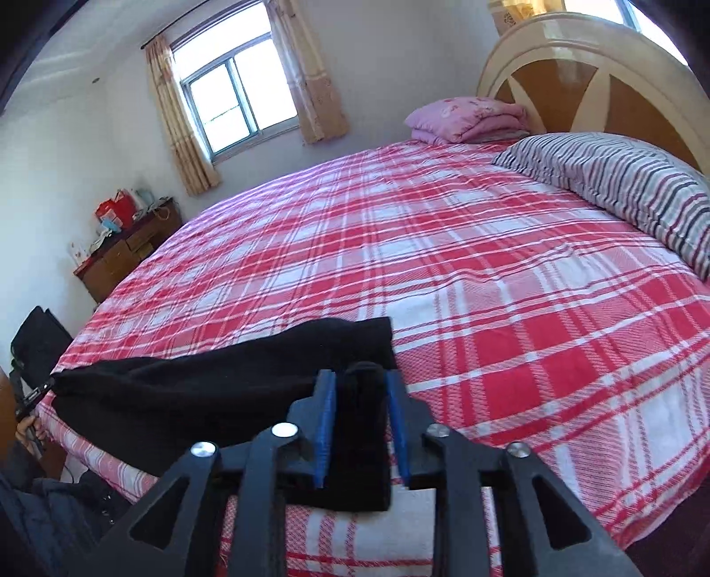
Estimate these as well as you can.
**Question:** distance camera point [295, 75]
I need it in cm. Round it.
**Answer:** 152

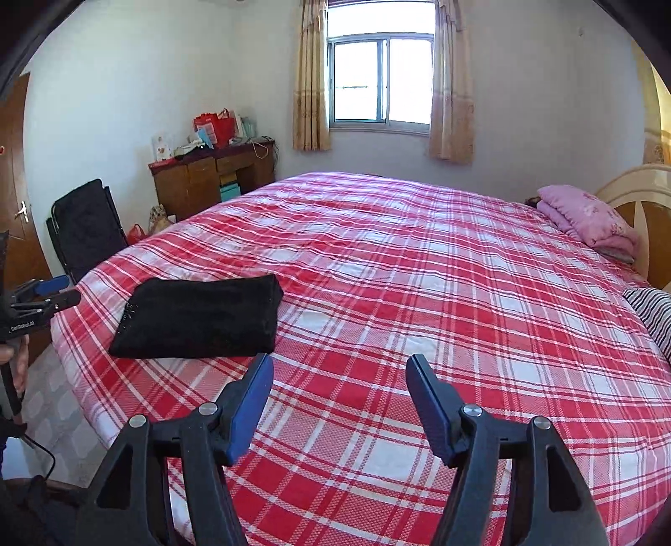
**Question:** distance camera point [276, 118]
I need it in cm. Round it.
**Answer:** 222

